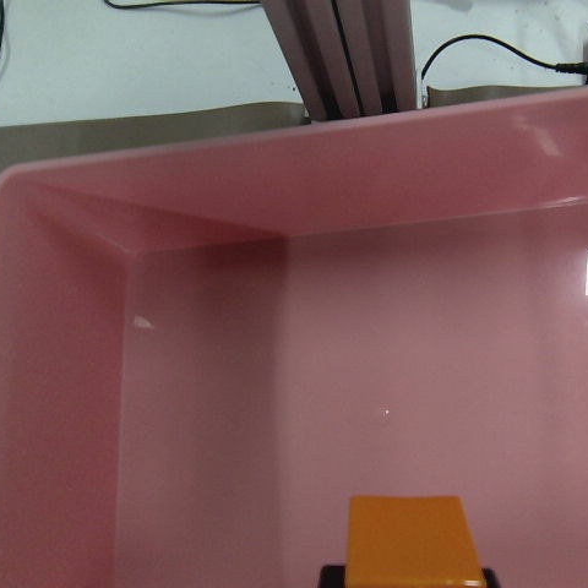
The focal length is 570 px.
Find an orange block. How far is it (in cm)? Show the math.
Pixel: (407, 542)
Opposite edges: (348, 542), (472, 542)
Size in pixels = 472 - 348 = 124 px
Actual size: about 3.0 cm
Depth = focal length * actual size / size in pixels = 570 * 3.0 / 124 = 13.8 cm
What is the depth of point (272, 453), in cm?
30.8
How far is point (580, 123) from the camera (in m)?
0.245
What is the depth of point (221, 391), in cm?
32.0
